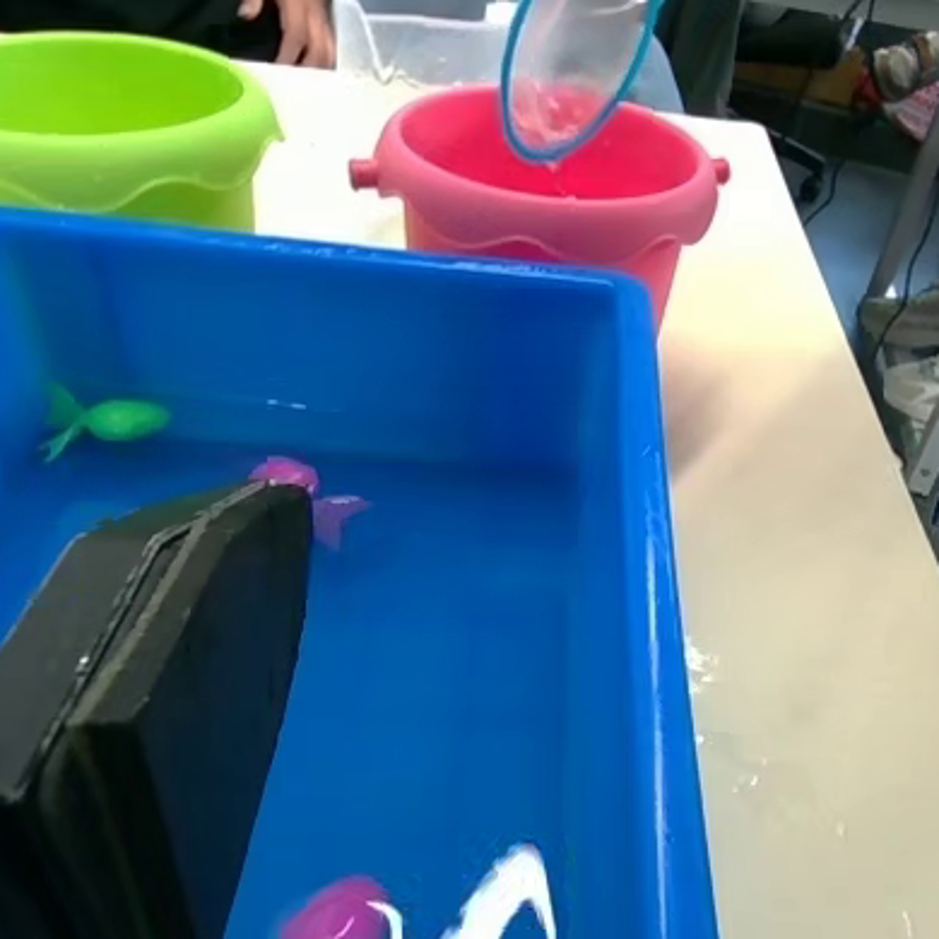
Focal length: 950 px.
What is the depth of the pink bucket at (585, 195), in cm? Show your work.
True size: about 10.7 cm
Opposite edges: (380, 135), (704, 230)
Size in the image = sqrt((704 - 380)^2 + (230 - 135)^2) = 338 px
Distance = focal length * true size / size in the image = 950 * 10.7 / 338 = 30.1 cm
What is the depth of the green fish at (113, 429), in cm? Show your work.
True size: about 3.0 cm
Opposite edges: (49, 422), (152, 434)
Size in the image = sqrt((152 - 49)^2 + (434 - 422)^2) = 104 px
Distance = focal length * true size / size in the image = 950 * 3.0 / 104 = 27.4 cm
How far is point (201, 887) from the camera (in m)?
0.067
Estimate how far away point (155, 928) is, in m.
0.064
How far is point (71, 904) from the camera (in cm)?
5.8
